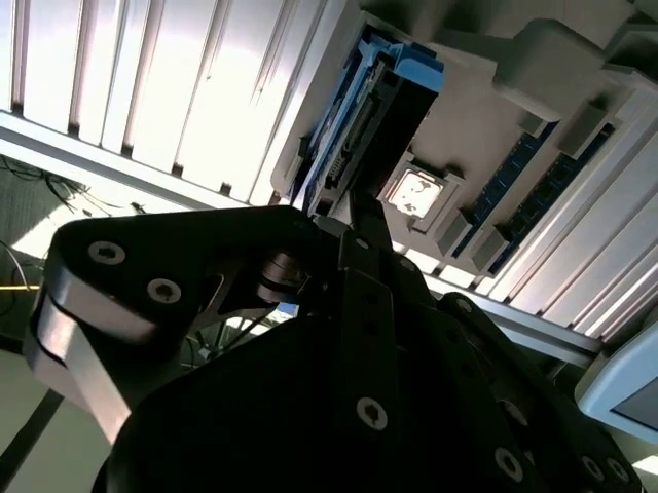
What's the range from the camera to the disk at (382, 108)? Roughly is fine.
15 centimeters
how far away is the disk at (382, 108) from the point at (462, 282)
Roughly is fine.
27 centimeters
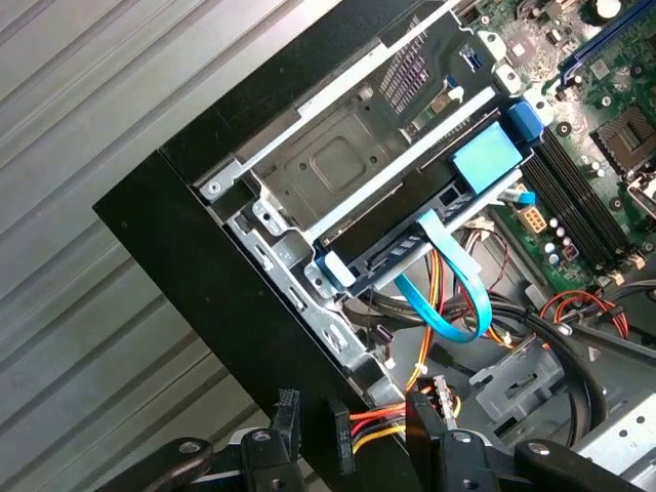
What's the range from the camera to the power connector at (444, 395)? Roughly is fine.
17 centimeters
how far away is the power connector at (444, 395) from the point at (59, 434)
Roughly is fine.
34 centimeters
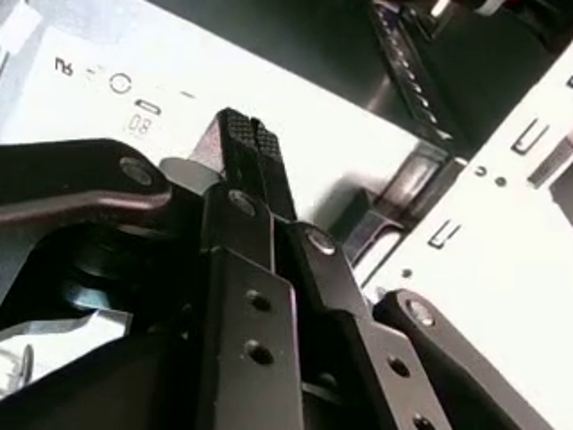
What's the range from the camera to the point at (219, 13)? Roughly is fine.
21 centimeters
how far away is the point at (237, 83) from the point at (283, 189)
Roughly is fine.
7 centimeters
